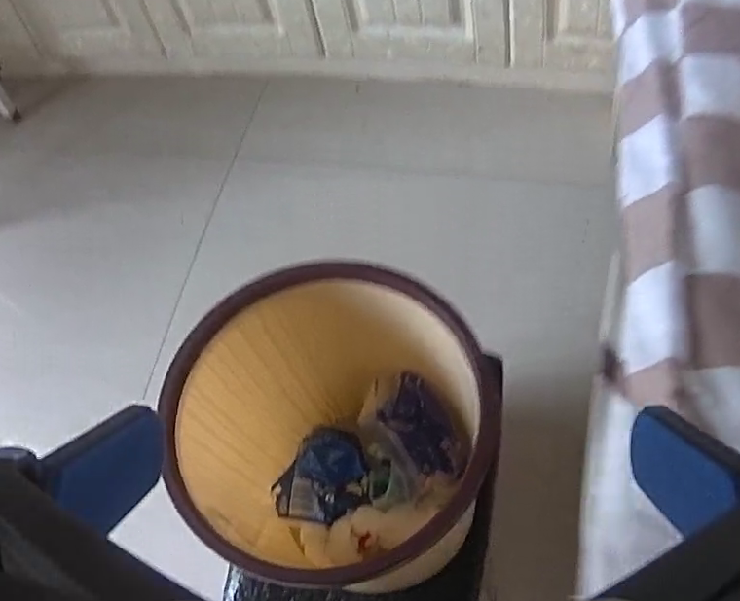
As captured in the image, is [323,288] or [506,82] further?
[506,82]

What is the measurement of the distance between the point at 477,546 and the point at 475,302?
46.4cm

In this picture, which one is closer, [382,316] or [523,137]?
[382,316]

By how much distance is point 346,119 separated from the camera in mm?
1308

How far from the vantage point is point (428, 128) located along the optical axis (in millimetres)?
1262

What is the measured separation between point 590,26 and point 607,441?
102.4 cm

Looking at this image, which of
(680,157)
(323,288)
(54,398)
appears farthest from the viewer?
(54,398)

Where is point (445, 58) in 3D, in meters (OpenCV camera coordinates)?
(0.134, -0.433, 1.248)

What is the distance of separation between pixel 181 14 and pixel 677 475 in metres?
1.368

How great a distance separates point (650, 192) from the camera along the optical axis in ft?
0.902

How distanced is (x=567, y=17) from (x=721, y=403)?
1.033 m

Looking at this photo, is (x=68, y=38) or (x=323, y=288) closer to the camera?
(x=323, y=288)

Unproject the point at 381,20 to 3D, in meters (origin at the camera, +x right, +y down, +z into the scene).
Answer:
(0.017, -0.487, 1.202)

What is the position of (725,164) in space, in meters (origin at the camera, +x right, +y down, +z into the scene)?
(0.144, -0.053, 0.265)

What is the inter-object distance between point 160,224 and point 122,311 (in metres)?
0.179

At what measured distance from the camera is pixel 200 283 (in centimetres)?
118.9

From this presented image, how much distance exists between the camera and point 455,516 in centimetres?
45.1

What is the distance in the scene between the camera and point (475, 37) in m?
1.188

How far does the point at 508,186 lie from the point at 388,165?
21.1 cm

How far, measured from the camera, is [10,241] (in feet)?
4.295

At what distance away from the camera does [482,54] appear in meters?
1.221

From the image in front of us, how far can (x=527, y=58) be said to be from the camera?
120.3 centimetres

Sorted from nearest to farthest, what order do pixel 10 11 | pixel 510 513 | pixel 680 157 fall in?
pixel 680 157 → pixel 510 513 → pixel 10 11
